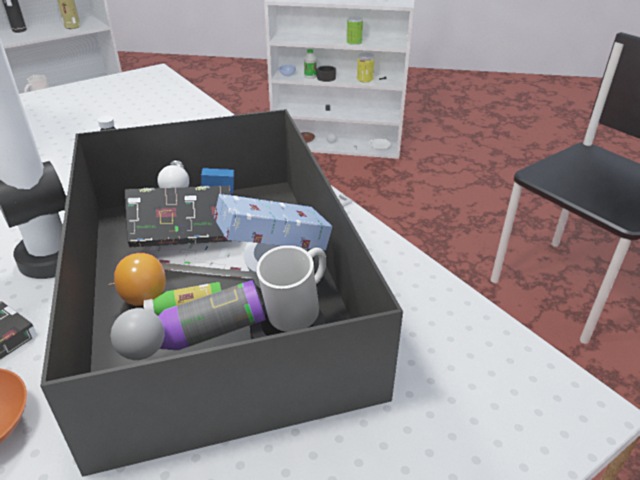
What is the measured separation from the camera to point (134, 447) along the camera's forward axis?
66.8 centimetres

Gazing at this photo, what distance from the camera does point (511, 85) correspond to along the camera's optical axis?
368.7cm

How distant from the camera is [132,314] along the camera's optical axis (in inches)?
28.03

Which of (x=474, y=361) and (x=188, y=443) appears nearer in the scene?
(x=188, y=443)

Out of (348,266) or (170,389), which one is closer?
(170,389)

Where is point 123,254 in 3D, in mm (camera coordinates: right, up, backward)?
(-356, -26, -1013)

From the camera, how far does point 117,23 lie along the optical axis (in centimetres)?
409.5

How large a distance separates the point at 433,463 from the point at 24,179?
72.9cm

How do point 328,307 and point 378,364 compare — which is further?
point 328,307

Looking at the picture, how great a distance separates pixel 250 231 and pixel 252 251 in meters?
0.126

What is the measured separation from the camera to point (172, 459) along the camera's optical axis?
69.2cm

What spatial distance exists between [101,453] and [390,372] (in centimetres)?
36.3

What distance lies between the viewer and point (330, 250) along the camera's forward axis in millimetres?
940

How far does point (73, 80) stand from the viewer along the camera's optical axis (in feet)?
7.895

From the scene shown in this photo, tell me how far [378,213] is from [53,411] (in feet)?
6.516

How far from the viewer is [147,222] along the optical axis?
94.7 centimetres

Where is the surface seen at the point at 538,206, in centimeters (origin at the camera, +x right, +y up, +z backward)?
(98.9, 15.2, -253.1)
